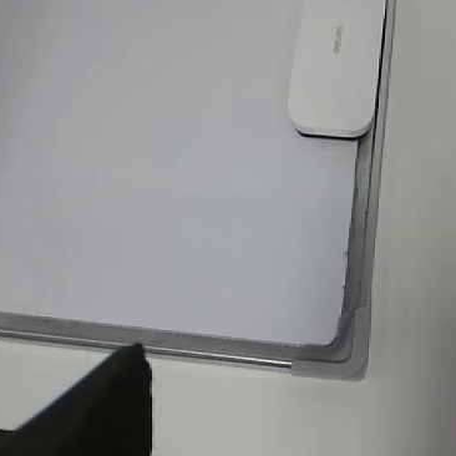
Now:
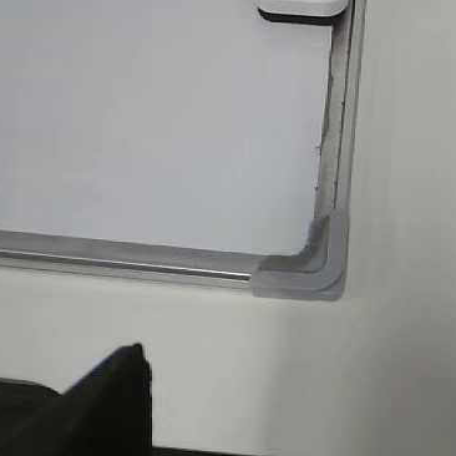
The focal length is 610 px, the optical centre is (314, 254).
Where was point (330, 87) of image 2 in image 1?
[355, 198]
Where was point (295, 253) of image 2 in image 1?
[327, 344]
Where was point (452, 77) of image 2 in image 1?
out of view
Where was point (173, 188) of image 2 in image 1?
[228, 287]
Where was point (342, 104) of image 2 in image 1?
[364, 213]
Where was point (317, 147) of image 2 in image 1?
[344, 252]
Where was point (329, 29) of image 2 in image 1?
[354, 144]
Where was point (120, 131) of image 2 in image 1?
[183, 236]
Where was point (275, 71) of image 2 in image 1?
[310, 183]
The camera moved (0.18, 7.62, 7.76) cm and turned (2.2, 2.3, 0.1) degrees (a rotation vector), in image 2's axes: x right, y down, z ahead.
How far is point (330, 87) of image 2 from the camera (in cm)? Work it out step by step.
In image 1: (355, 198)
Lens distortion: small
Without the rotation = (355, 198) rotated by (-2.2, -2.3, -0.1) degrees = (330, 222)
Parallax in y = 222 - 87 = 135 px
Pixels from centre = 222 - 254 = -32 px
Depth = (focal length * move down - pixels from centre * move ahead) / parallax = (610 * 7.62 - (-32) * 7.76) / 135 = (4648.2 - (-248.32)) / 135 = 4896.52 / 135 = 36.3 cm
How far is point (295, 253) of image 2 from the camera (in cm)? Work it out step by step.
In image 1: (327, 344)
Lens distortion: small
Without the rotation = (327, 344) rotated by (-2.2, -2.3, -0.1) degrees = (303, 368)
Parallax in y = 368 - 253 = 115 px
Pixels from centre = 368 - 254 = 114 px
Depth = (focal length * move down - pixels from centre * move ahead) / parallax = (610 * 7.62 - 114 * 7.76) / 115 = (4648.2 - 884.64) / 115 = 3763.56 / 115 = 32.7 cm
